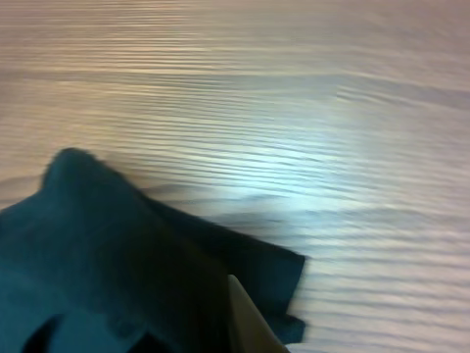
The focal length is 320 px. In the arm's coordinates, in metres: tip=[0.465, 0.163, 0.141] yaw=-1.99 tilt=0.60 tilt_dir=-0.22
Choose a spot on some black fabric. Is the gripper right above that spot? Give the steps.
Black fabric: pixel (90, 271)
Where the gripper would land: (235, 254)
Error right in the picture ≈ -0.078 m
Error up in the picture ≈ -0.006 m
Picture right, in the arm's axes = (cos(yaw), sin(yaw)) = (cos(-1.99), sin(-1.99)) = (-0.407, -0.913)
Picture up, in the arm's axes = (-sin(yaw), cos(yaw)) = (0.913, -0.407)
Move = error right * picture right + error up * picture up = -0.078 * (-0.407, -0.913) + (-0.006) * (0.913, -0.407) = (0.026, 0.074) m
Goal = tip + move = (0.465, 0.163) + (0.026, 0.074) = (0.491, 0.237) m
Length of the move = sqrt(0.026^2 + 0.074^2) = 0.078 m
Lined up (within 0.02 m)? 0.078 >= 0.02, so no
